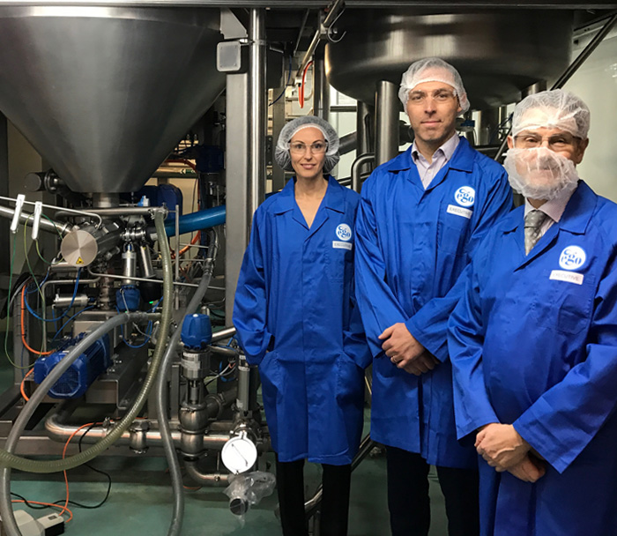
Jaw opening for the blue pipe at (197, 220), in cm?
8.2 cm.

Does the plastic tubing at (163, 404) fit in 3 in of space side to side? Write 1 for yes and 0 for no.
1

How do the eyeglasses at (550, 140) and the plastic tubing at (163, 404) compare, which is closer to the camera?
The eyeglasses.

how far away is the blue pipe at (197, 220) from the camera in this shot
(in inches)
160.5 in.

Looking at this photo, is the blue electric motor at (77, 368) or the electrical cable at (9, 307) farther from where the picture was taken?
The electrical cable.

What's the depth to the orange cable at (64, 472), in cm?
354.2 cm.

